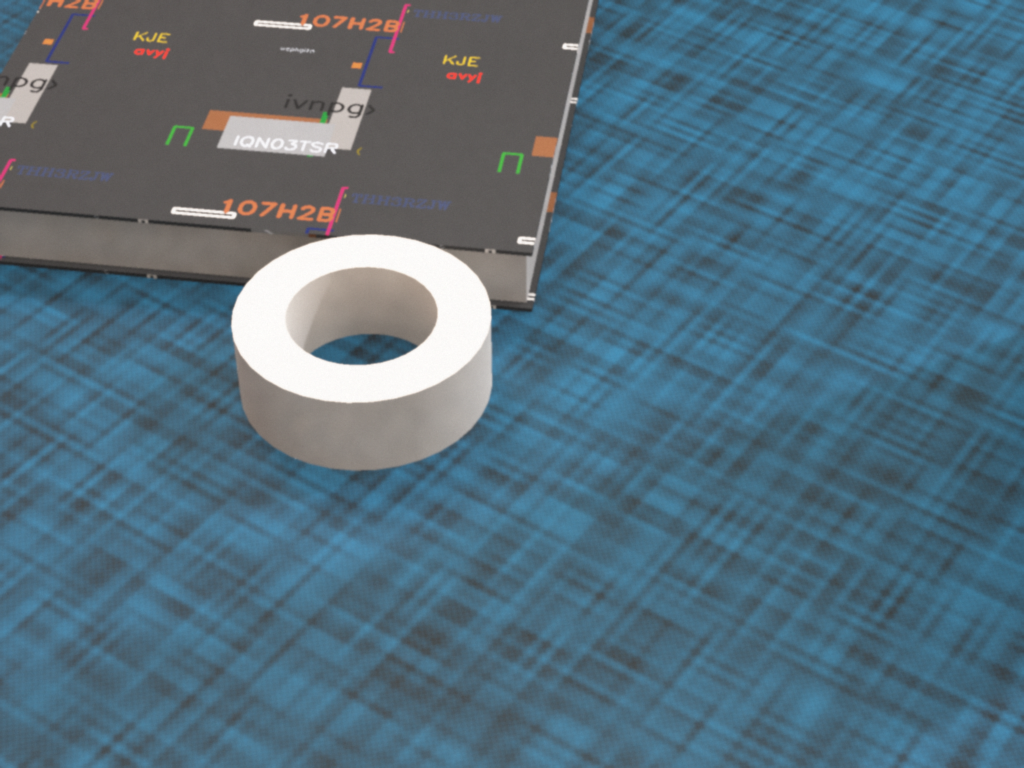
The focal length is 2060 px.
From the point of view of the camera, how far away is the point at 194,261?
1.532 ft

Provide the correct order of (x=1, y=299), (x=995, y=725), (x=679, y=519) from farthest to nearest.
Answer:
(x=1, y=299)
(x=679, y=519)
(x=995, y=725)

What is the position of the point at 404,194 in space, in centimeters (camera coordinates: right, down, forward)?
(-2.4, -4.3, 46.5)

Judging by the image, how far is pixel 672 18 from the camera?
0.550 m

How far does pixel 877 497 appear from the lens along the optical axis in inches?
16.39

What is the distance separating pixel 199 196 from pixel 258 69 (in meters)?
0.052

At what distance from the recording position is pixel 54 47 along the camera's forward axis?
51.0 centimetres

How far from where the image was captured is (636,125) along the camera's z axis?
513 mm

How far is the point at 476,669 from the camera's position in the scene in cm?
38.4

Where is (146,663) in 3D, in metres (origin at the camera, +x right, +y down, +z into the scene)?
(-0.068, 0.052, 0.385)

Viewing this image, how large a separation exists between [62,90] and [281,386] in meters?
0.125

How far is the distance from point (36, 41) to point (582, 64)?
0.138 m

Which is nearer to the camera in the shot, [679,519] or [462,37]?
[679,519]

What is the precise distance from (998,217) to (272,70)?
0.178 meters

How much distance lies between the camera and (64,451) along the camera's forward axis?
16.83 inches

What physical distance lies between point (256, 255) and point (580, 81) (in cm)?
10.9

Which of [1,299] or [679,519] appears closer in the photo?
[679,519]

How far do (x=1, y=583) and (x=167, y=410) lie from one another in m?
0.056

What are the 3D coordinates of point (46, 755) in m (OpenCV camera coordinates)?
(-0.083, 0.067, 0.369)

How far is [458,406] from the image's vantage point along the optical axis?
42.4cm

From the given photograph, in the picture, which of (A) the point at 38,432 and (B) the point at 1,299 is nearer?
(A) the point at 38,432

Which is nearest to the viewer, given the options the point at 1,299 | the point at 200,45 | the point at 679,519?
the point at 679,519

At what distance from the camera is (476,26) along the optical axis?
0.516 meters
